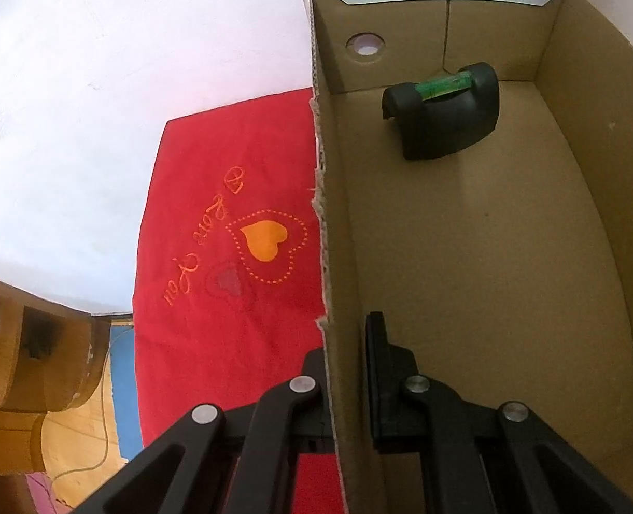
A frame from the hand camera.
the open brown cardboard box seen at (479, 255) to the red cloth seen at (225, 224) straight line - 171 millimeters
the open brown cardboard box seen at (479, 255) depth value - 165 millimeters
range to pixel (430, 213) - 175 millimeters
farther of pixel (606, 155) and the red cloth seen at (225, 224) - the red cloth seen at (225, 224)
